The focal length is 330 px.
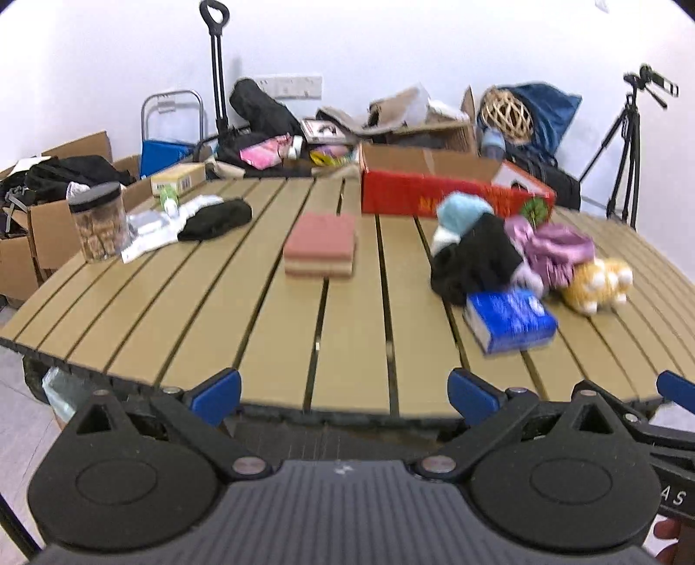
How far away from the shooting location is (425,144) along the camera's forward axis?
66.9cm

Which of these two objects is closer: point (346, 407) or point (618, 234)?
point (346, 407)

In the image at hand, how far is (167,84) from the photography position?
37.36 inches

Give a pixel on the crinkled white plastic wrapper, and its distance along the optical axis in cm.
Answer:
(150, 233), 42.3 cm

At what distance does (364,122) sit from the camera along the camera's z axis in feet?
3.446

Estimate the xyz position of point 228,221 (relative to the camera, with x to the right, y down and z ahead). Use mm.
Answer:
(-163, -97, 424)

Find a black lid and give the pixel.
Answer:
(95, 196)

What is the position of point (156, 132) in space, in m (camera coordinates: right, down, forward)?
(-0.787, -0.659, 1.062)

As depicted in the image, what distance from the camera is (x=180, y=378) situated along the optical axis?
0.218m

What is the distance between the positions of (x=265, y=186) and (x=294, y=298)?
38.2 centimetres

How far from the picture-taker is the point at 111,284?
12.45 inches

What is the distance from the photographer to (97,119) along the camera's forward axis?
98.1cm

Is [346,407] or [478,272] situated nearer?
[346,407]

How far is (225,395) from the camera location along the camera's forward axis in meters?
0.117

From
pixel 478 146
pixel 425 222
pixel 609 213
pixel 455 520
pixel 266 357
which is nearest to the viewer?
pixel 455 520

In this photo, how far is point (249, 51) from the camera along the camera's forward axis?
909mm

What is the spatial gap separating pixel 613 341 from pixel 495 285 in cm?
16.5

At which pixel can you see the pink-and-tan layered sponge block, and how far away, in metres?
[320,246], 0.328 metres

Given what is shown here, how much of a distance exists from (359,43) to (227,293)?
1.065 metres

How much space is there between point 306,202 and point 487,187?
297mm
